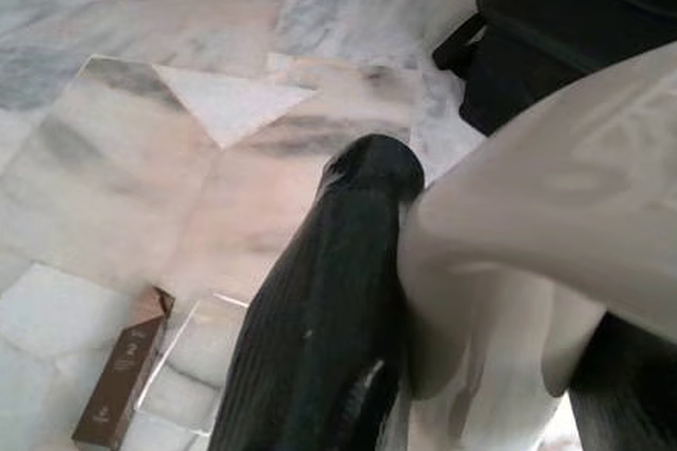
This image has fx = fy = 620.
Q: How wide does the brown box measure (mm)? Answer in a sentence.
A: To fit around the brown box, the fingers should spread 54 millimeters.
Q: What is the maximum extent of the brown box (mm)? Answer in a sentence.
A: Measured end to end, the brown box is approximately 203 millimeters.
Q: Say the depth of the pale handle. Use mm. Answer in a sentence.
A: In this image, the depth of the pale handle is roughly 81 millimeters.
